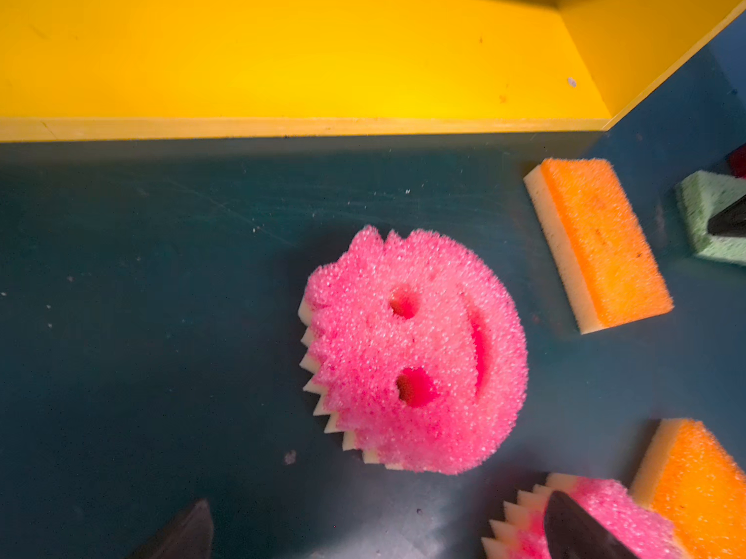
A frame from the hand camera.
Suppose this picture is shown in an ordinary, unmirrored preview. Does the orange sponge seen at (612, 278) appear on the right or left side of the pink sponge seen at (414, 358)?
right
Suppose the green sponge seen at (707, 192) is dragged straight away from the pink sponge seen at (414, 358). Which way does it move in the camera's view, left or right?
right
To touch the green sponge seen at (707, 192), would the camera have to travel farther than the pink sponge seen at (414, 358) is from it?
yes
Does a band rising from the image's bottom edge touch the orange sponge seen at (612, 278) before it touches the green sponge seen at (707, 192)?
yes
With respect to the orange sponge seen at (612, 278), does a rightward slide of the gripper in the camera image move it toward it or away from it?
toward it
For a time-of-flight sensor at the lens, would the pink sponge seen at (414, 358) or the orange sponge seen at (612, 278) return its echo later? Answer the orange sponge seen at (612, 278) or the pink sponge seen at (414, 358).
the orange sponge
